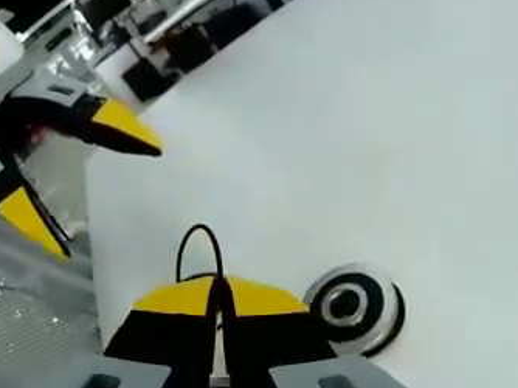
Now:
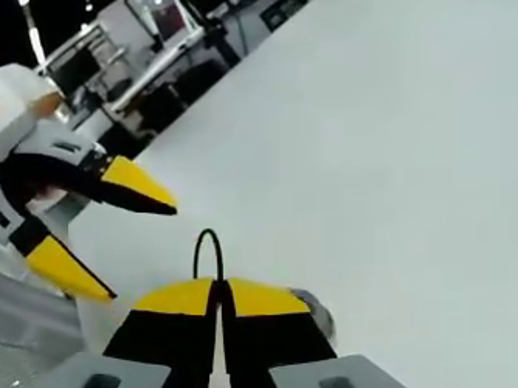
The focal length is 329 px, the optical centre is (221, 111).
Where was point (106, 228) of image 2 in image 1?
[128, 172]
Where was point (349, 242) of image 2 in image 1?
[430, 225]
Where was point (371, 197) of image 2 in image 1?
[454, 174]
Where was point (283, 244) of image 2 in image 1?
[348, 216]
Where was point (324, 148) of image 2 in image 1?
[395, 108]
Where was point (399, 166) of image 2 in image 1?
[484, 143]
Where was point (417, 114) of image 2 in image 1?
[501, 87]
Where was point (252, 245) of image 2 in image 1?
[308, 213]
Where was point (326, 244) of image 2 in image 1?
[402, 223]
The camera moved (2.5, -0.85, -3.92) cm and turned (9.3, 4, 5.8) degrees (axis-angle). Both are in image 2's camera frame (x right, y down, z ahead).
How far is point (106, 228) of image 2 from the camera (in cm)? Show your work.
Same point in image 1: (128, 172)
Lens distortion: too large to triangulate
Estimated depth ≈ 40.3 cm
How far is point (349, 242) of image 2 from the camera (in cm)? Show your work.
Same point in image 1: (430, 225)
Lens distortion: too large to triangulate
Estimated depth ≈ 16.3 cm
